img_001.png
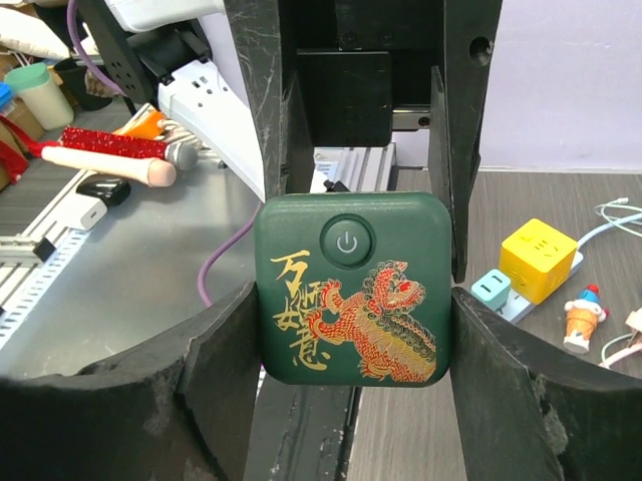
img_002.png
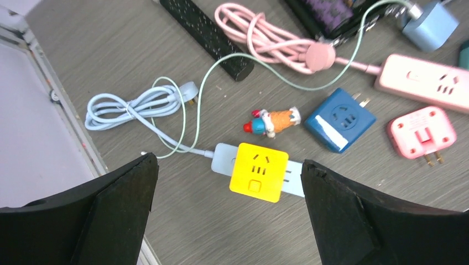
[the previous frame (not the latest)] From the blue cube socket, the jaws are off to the left as seen in the photo.
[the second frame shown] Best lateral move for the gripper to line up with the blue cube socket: right.
